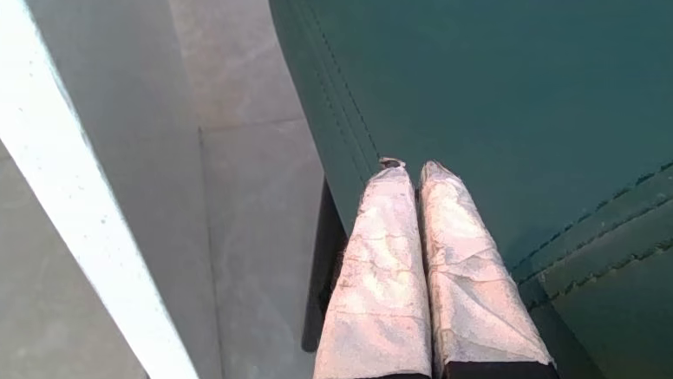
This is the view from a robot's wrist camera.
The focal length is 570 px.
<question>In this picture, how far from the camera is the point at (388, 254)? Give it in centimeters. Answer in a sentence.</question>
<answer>From the lens, the point at (388, 254) is about 10.2 cm away.</answer>
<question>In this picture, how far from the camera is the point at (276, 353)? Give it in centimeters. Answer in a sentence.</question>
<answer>From the lens, the point at (276, 353) is about 82.1 cm away.</answer>
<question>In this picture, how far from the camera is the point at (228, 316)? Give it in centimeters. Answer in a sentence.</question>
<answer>From the lens, the point at (228, 316) is about 86.0 cm away.</answer>
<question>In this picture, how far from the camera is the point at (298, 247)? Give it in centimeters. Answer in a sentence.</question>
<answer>From the lens, the point at (298, 247) is about 95.1 cm away.</answer>
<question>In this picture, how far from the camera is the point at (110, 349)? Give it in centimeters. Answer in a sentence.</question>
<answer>From the lens, the point at (110, 349) is about 82.7 cm away.</answer>
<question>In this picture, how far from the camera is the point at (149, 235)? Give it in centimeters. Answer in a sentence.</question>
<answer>From the lens, the point at (149, 235) is about 44.3 cm away.</answer>
